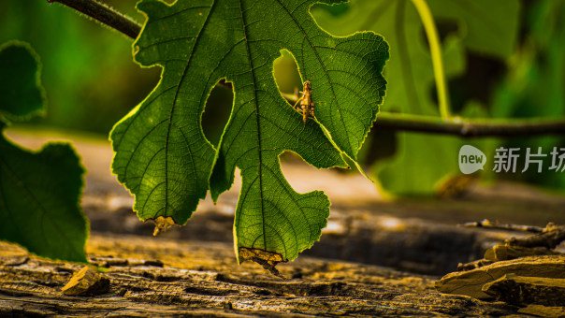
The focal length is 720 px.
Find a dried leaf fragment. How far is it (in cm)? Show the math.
Pixel: (87, 282)
Edge pixels: (64, 286), (109, 280)
Apparent size = sqrt((109 - 64)**2 + (286 - 280)**2) = 45 px
Physical size ~ 2.0 cm
Depth = focal length * physical size / apparent size = 720 * 2.0 / 45 = 32.0 cm
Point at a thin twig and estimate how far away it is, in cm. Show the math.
Pixel: (503, 226)
Edge pixels: (460, 224), (543, 230)
Apparent size = sqrt((543 - 460)**2 + (230 - 224)**2) = 83 px
Physical size ~ 3.8 cm
Depth = focal length * physical size / apparent size = 720 * 3.8 / 83 = 33.0 cm
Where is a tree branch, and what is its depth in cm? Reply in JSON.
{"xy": [493, 126], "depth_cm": 44.3}
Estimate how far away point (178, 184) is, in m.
0.312
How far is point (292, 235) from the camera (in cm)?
31.5
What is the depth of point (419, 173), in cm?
64.2
